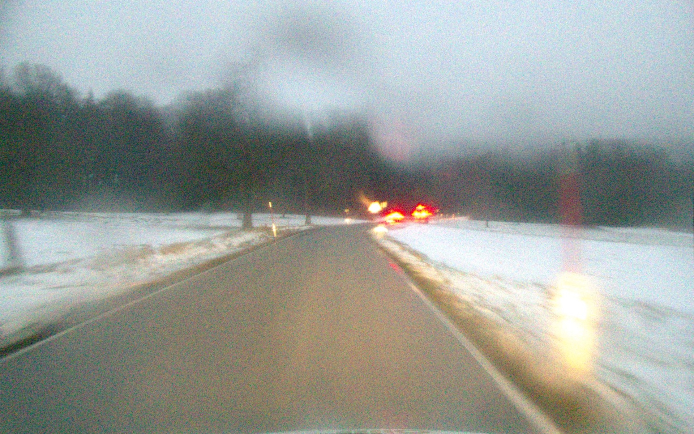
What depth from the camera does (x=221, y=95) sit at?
42.6 m

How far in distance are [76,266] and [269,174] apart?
97.1 ft

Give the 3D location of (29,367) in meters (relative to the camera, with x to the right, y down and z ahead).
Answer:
(-3.29, 1.50, 5.94)

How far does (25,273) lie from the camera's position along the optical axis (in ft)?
41.6

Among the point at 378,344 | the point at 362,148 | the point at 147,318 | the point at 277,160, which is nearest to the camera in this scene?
the point at 378,344

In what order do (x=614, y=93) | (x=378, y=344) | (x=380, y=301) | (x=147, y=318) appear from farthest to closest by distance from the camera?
(x=380, y=301) > (x=147, y=318) > (x=378, y=344) > (x=614, y=93)

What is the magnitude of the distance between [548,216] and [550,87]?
130 centimetres

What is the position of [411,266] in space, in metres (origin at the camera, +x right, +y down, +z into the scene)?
(1.74, 1.47, 17.19)

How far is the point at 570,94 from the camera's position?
242 inches

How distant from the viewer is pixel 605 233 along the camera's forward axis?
19.9 ft

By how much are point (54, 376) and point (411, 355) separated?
3614 mm

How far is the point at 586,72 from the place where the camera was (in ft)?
19.9

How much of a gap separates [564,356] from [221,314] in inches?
195

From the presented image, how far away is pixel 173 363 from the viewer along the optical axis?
19.9 ft

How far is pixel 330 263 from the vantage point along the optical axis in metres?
16.9

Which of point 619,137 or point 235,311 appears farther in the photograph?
point 235,311

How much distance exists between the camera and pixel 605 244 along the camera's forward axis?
19.9 ft

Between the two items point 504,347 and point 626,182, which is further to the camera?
point 504,347

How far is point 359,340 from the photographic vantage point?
720 cm

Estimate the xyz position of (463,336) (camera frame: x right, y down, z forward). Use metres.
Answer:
(1.41, 1.49, 7.39)

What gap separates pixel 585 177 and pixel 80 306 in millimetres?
8131

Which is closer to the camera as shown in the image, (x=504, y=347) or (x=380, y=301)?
(x=504, y=347)

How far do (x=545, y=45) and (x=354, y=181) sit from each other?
166 ft
